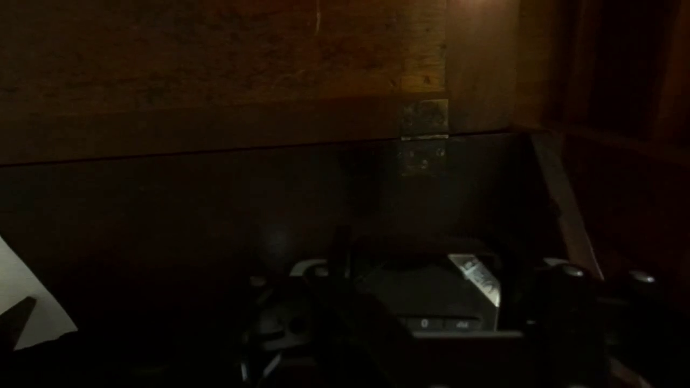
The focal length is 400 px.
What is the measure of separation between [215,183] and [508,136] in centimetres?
26.3

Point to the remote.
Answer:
(431, 293)

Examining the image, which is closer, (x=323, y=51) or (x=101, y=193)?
(x=323, y=51)

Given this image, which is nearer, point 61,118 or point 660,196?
point 61,118

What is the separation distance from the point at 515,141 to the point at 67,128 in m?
0.391

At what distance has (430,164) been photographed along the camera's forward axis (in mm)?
354

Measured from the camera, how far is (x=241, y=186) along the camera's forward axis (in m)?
0.360

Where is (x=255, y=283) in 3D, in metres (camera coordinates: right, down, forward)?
(-0.027, 0.025, 0.116)

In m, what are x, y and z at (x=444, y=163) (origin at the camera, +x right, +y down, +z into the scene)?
(0.088, -0.030, 0.354)

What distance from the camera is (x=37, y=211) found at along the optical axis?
36.6 cm

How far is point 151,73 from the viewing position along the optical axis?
33.1cm

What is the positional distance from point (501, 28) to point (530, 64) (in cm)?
79.3

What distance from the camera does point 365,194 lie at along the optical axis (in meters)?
0.363

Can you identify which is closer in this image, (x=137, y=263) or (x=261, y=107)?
(x=261, y=107)

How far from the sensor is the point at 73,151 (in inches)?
13.75

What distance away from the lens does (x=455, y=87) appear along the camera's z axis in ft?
1.098

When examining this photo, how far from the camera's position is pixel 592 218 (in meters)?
1.021
